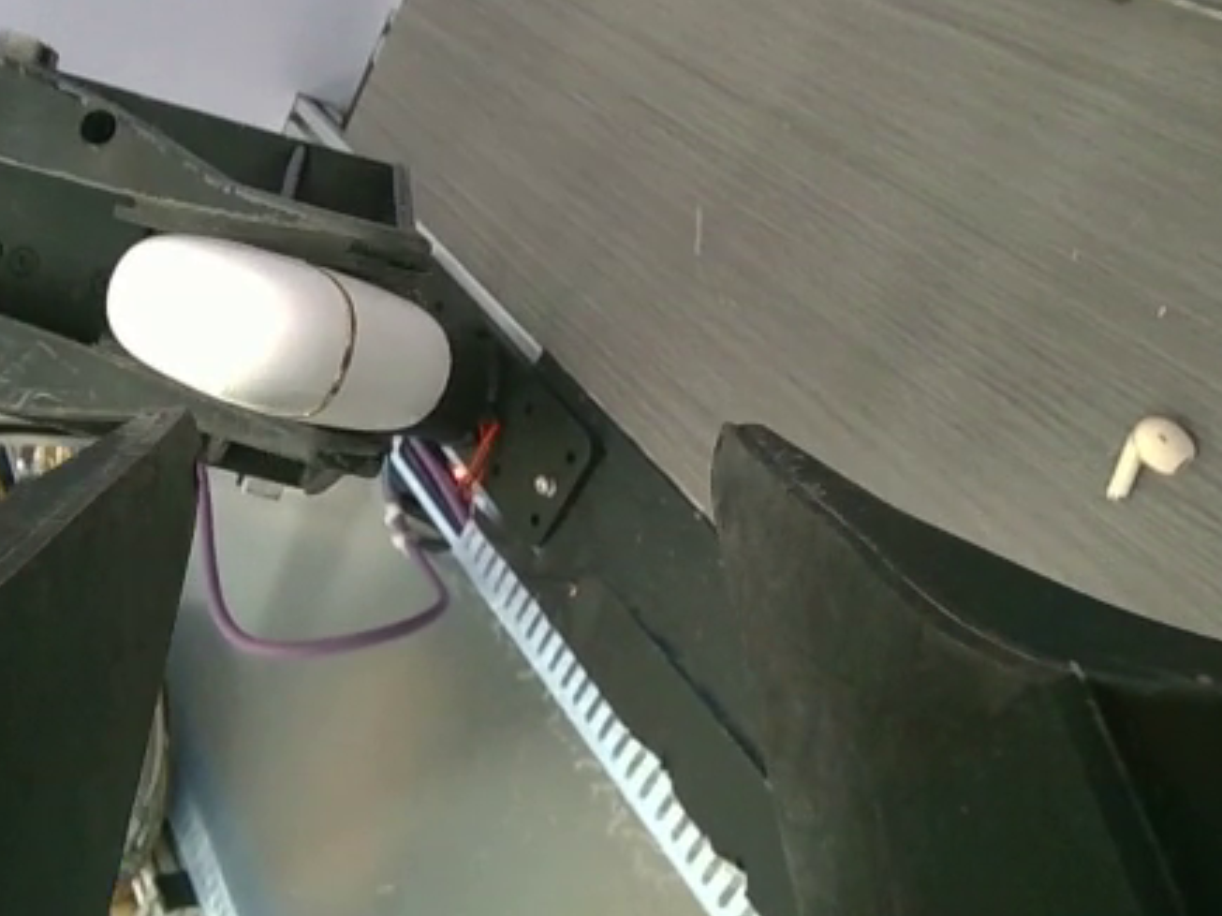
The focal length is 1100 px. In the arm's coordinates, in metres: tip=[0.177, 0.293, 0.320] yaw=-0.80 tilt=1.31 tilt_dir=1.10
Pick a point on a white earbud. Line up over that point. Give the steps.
White earbud: pixel (1161, 445)
Where the gripper would land: (1219, 542)
Gap right in the image: about -0.008 m
Gap up in the image: about 0.030 m
Image right, in the arm's axes = (cos(yaw), sin(yaw)) = (cos(-0.80), sin(-0.80)) = (0.697, -0.717)
Image up, in the arm's axes = (-sin(yaw), cos(yaw)) = (0.717, 0.697)
Move = gap right * image right + gap up * image up = -0.008 * (0.697, -0.717) + 0.030 * (0.717, 0.697) = (0.016, 0.027) m
Target = tip + move = (0.177, 0.293) + (0.016, 0.027) = (0.193, 0.320) m
Distance to move = sqrt(0.016^2 + 0.027^2) = 0.031 m
Lined up before the move (within 0.02 m)? 0.031 >= 0.02, so no
